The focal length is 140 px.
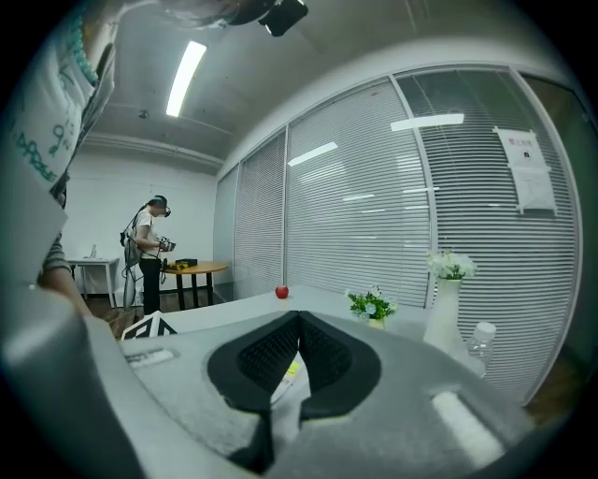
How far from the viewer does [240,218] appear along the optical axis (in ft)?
6.305

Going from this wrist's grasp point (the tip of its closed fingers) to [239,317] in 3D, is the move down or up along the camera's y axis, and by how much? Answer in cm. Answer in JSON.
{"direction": "down", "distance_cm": 29.0}

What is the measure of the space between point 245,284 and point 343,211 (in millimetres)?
1548

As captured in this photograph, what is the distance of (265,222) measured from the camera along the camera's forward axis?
1517mm

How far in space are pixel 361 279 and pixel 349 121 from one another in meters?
1.219

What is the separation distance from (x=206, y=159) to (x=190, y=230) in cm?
150.7

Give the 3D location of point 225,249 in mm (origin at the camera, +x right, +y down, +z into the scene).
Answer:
(-1255, 154, 2250)

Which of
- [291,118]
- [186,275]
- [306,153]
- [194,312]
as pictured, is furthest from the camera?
[186,275]

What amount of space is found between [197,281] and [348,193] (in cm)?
345.1

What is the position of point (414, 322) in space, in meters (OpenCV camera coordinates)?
(0.509, 0.361, 0.464)

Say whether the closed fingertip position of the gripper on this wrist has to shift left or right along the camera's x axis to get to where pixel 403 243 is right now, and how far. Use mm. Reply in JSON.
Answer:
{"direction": "right", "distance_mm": 602}

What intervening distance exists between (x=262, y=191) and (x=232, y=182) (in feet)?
3.505

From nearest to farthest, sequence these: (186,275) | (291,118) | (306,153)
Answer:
(306,153) → (291,118) → (186,275)

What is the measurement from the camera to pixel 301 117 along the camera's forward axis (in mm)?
1230

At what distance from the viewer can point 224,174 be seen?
2456 millimetres

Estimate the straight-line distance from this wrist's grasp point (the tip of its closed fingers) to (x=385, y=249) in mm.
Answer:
838

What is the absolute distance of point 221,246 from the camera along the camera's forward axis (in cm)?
236.5

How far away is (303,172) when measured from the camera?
47.41 inches

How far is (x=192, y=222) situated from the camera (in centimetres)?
249.2

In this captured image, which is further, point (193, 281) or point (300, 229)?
point (193, 281)

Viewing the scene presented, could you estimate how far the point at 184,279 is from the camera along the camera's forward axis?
2.547 metres

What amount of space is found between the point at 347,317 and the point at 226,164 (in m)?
3.203

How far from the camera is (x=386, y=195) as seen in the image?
2.498 feet

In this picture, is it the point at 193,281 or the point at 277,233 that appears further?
the point at 193,281

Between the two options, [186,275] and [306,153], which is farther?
[186,275]

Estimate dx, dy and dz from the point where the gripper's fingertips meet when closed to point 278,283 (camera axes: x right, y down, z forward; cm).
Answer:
(-19.0, 37.6, 123.5)

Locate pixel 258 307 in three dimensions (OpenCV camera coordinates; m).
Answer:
(-0.211, 0.348, 0.677)
